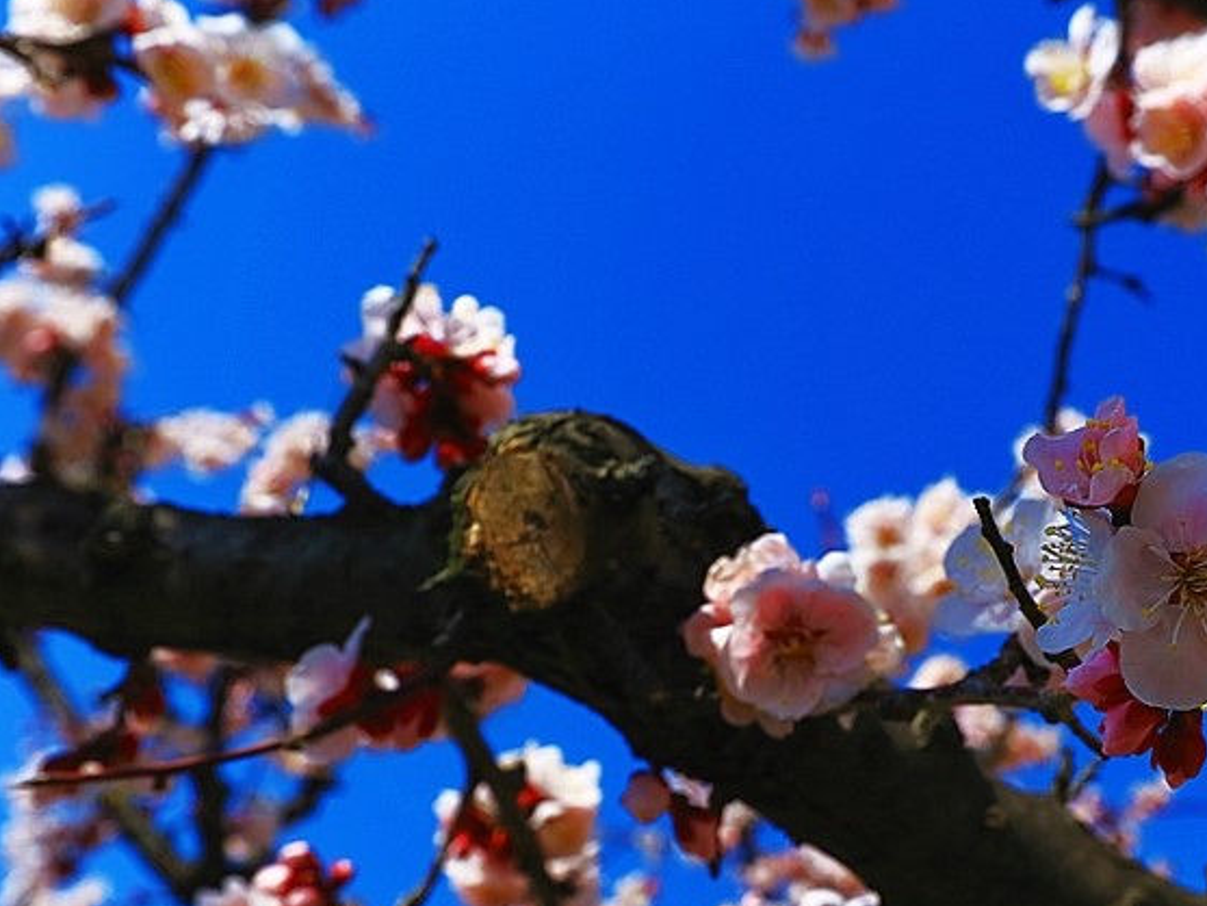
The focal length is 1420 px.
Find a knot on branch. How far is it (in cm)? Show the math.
Location: (523, 525)
Edge pixels: (501, 441), (544, 610)
Size in the image = √((544 − 501)² + (610 − 441)²) = 174 px
Real size ≈ 2.2 cm
Depth = focal length × real size / size in the image = 1420 × 2.2 / 174 = 18.0 cm
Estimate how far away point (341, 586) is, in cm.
19.9
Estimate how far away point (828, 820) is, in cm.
19.1
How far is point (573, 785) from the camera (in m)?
0.25
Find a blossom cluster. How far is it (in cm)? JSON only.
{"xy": [79, 74], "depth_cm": 28.9}
